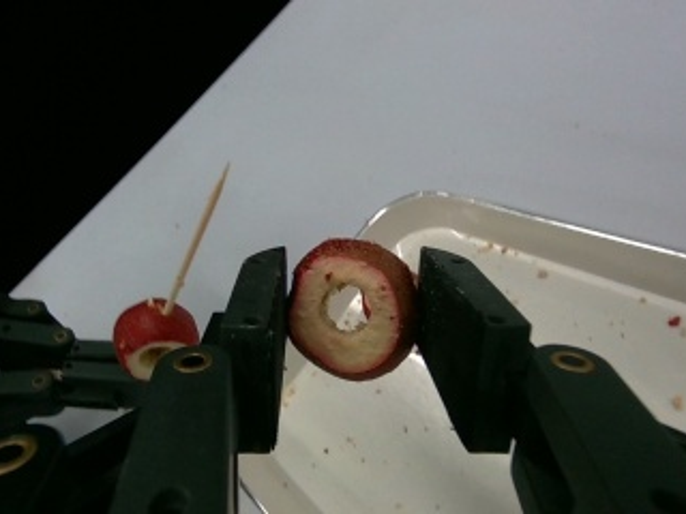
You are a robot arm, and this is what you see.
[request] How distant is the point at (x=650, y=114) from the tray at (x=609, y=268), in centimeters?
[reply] My estimate is 8.6 cm.
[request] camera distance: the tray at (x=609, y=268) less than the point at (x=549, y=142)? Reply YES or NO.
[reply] YES
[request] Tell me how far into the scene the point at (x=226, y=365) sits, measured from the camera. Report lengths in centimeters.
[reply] About 6.7 cm.
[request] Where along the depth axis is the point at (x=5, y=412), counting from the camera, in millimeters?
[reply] Somewhere near 169 mm.
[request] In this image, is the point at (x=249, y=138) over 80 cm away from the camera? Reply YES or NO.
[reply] NO
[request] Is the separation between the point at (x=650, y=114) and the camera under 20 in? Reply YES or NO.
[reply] YES
